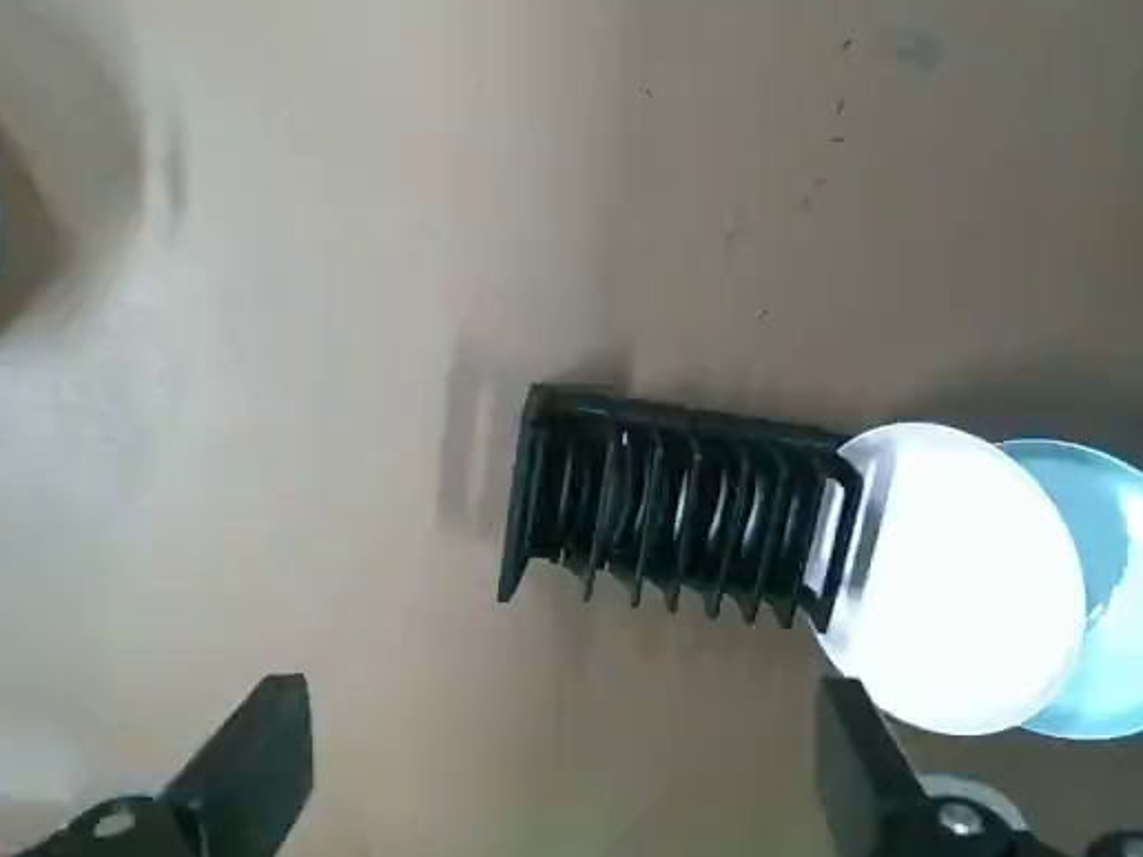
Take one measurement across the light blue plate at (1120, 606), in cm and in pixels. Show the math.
Physical size ≈ 16.6 cm
Opposite edges: (1108, 454), (1130, 733)
Apparent size = √((1130 − 1108)² + (733 − 454)²) = 280 px
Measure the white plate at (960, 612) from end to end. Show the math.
Physical size ≈ 17.9 cm
Opposite edges: (939, 730), (975, 436)
Apparent size = √((975 − 939)² + (730 − 436)²) = 296 px
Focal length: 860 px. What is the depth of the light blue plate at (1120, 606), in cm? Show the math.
Depth = focal length × physical size ÷ apparent size = 860 × 16.6 ÷ 280 = 51.0 cm
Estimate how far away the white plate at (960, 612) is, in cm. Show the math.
Depth = focal length × physical size ÷ apparent size = 860 × 17.9 ÷ 296 = 52.0 cm
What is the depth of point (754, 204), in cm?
54.1
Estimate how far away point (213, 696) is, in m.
0.62
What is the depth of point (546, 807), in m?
0.65
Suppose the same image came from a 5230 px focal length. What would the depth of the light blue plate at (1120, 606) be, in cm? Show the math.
Depth = focal length × physical size ÷ apparent size = 5230 × 16.6 ÷ 280 = 310.1 cm
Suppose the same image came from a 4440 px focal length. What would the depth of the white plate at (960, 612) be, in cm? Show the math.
Depth = focal length × physical size ÷ apparent size = 4440 × 17.9 ÷ 296 = 268.5 cm
